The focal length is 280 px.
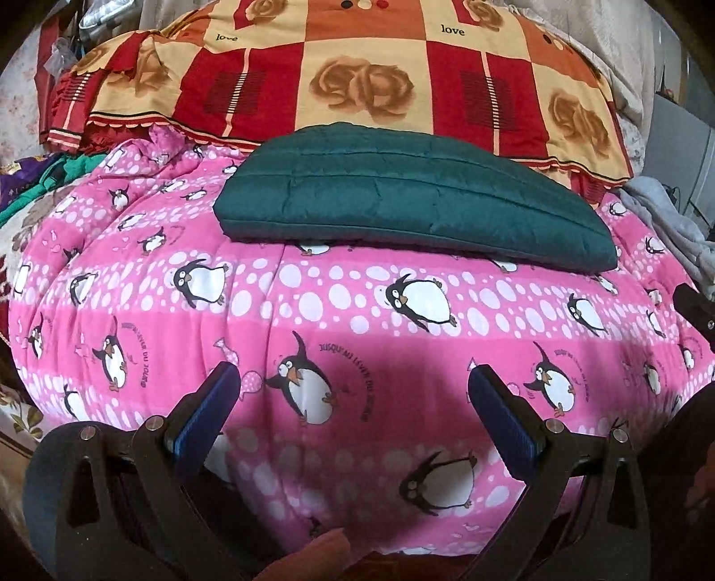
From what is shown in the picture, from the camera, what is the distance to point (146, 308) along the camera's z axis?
0.176 meters

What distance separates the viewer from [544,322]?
20.1 centimetres

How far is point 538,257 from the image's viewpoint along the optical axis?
0.234 meters

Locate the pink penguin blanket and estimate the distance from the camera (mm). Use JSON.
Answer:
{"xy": [340, 322], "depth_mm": 194}

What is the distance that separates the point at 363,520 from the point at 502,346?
15.7cm

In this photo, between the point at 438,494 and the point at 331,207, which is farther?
the point at 331,207

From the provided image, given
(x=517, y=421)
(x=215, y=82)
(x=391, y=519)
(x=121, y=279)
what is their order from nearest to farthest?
(x=517, y=421) → (x=391, y=519) → (x=121, y=279) → (x=215, y=82)

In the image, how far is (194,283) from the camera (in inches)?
7.77

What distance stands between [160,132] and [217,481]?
561mm

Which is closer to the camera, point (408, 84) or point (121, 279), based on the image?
point (121, 279)

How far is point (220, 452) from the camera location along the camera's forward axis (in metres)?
0.134

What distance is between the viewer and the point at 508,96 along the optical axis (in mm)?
416

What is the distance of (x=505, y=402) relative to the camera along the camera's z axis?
0.258 feet

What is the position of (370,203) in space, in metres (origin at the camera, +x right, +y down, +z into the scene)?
(0.013, -0.073, 0.215)

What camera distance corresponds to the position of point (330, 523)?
0.407ft

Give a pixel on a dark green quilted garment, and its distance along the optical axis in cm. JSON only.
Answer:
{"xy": [402, 201], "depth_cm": 21.4}

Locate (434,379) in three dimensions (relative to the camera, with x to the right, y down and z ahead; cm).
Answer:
(5.3, 5.6, 17.1)

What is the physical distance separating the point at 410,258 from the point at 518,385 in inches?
5.53

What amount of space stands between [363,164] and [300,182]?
5.9cm
